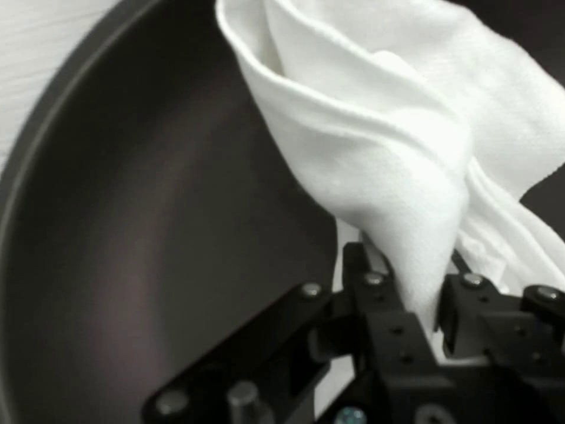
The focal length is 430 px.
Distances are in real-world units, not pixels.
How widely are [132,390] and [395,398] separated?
0.173 m

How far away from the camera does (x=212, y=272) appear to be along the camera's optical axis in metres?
0.204

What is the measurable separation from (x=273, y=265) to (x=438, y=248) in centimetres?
8.5

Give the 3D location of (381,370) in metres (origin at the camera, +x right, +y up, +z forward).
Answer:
(0.020, -0.032, 0.084)

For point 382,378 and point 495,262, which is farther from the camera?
point 495,262

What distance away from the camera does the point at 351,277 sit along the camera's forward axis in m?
0.131

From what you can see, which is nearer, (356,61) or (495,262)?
(356,61)

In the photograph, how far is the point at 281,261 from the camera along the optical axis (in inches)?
7.81

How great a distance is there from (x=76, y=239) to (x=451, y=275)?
0.502ft

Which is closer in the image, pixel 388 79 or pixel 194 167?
pixel 388 79

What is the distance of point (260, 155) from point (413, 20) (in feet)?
0.264

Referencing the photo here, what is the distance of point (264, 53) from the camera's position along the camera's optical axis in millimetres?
152

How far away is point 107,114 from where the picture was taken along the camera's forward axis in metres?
0.174

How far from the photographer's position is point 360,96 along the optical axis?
0.144m

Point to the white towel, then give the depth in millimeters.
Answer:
(392, 165), 135 millimeters

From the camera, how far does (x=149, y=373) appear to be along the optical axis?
0.215 meters

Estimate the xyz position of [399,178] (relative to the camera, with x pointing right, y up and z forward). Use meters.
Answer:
(0.037, 0.011, 0.135)

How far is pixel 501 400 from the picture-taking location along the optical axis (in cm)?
8.3
